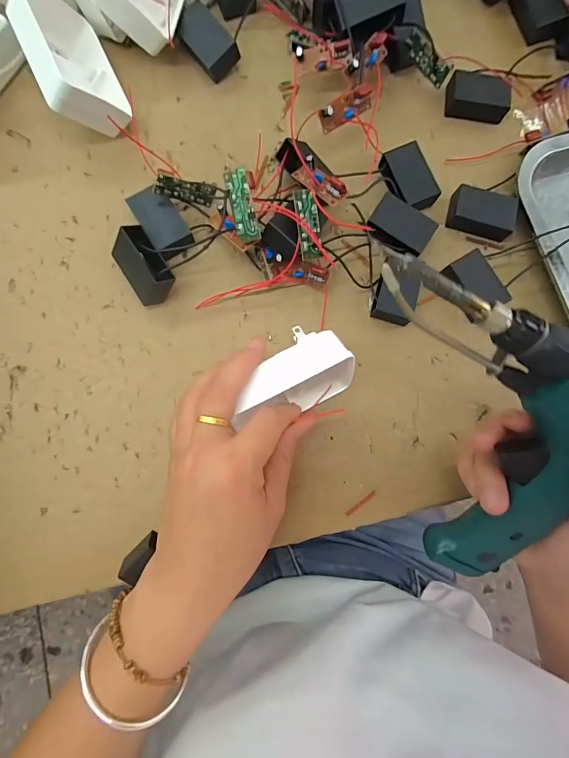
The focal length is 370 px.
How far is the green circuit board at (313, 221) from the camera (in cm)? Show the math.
Edges: (303, 188), (314, 260)
True span ≈ 5.0 cm
Apparent span = √((314 - 303)² + (260 - 188)²) = 73 px
Distance from the camera = focal length · true span / apparent span = 370 · 5.0 / 73 = 25.3 cm
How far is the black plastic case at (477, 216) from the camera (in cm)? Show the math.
Edges: (449, 205), (516, 221)
True span ≈ 5.5 cm
Apparent span = √((516 - 449)² + (221 - 205)²) = 69 px
Distance from the camera = focal length · true span / apparent span = 370 · 5.5 / 69 = 29.5 cm
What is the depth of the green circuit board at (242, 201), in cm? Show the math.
Edges: (232, 169), (250, 243)
True span ≈ 5.1 cm
Apparent span = √((250 - 232)² + (243 - 169)²) = 76 px
Distance from the camera = focal length · true span / apparent span = 370 · 5.1 / 76 = 24.8 cm
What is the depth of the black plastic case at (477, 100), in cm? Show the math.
Edges: (445, 91), (511, 102)
True span ≈ 5.4 cm
Apparent span = √((511 - 445)² + (102 - 91)²) = 67 px
Distance from the camera = focal length · true span / apparent span = 370 · 5.4 / 67 = 29.8 cm
